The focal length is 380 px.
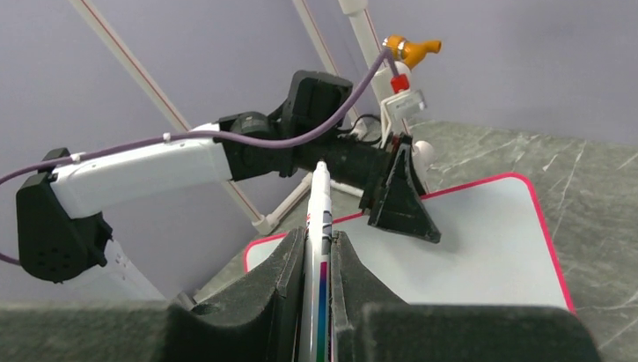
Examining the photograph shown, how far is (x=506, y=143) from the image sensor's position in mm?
783

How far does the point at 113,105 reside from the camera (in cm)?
70.9

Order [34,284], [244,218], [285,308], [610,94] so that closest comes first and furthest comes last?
[285,308] < [610,94] < [34,284] < [244,218]

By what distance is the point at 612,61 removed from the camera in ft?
1.884

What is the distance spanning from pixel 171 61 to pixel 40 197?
1.451 ft

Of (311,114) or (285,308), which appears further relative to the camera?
(311,114)

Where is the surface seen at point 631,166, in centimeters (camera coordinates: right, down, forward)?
(51.7, -2.5, 60.7)

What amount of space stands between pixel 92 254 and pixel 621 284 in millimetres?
666

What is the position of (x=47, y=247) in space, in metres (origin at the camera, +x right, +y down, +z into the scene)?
(-0.290, 0.071, 0.414)

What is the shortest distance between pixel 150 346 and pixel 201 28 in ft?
2.744

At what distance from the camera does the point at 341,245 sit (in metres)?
0.124

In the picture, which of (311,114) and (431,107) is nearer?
(311,114)

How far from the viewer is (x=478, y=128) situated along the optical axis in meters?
0.856

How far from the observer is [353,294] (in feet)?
0.274

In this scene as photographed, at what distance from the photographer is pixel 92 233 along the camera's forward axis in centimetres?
44.8

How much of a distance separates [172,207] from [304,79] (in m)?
0.536

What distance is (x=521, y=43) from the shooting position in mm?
663

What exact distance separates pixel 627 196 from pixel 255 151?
1.879 ft

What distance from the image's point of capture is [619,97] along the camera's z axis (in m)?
0.602

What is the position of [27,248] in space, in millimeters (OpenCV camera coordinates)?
(-307, 72, 409)

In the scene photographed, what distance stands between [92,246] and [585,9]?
2.442 feet

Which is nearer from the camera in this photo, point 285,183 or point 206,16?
point 206,16

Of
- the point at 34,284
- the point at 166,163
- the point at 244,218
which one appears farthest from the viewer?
the point at 244,218
